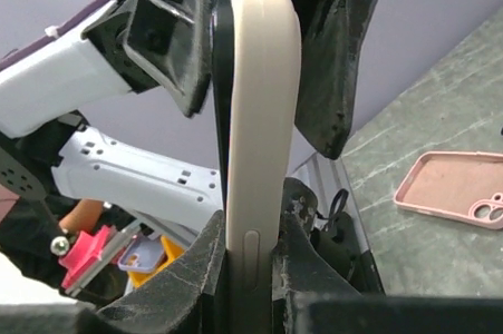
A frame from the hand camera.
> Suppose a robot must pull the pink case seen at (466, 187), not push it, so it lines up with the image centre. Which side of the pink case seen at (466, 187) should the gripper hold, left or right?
left
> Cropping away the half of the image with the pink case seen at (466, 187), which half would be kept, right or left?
left
